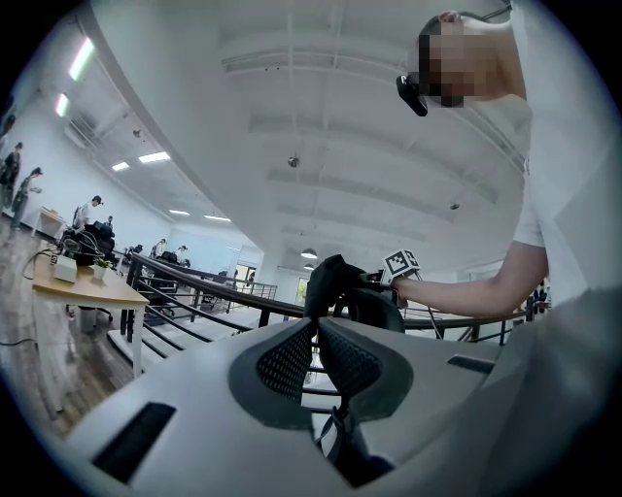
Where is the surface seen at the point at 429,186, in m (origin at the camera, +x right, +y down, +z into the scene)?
(2.644, -1.376, 2.693)

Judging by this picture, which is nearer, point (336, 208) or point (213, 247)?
point (336, 208)

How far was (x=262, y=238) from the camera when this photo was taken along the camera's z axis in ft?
16.15

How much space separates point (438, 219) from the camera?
352.3 cm

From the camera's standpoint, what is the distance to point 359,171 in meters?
2.91

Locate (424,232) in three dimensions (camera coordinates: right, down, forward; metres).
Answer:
(3.759, -0.498, 4.257)

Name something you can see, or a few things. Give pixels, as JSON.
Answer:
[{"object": "garment", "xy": [335, 281]}]

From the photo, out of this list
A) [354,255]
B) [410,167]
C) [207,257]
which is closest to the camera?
[410,167]

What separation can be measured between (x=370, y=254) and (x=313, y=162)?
5029 millimetres

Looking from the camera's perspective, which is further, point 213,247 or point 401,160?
point 213,247

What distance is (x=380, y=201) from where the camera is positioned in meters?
3.61

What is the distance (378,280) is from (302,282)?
24.218 ft

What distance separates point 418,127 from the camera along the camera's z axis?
161.2 centimetres

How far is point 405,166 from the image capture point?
2.43 metres

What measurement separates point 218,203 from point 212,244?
4057 millimetres

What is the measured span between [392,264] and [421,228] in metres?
5.04

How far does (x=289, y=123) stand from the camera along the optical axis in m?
2.09

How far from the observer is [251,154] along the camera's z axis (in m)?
2.62
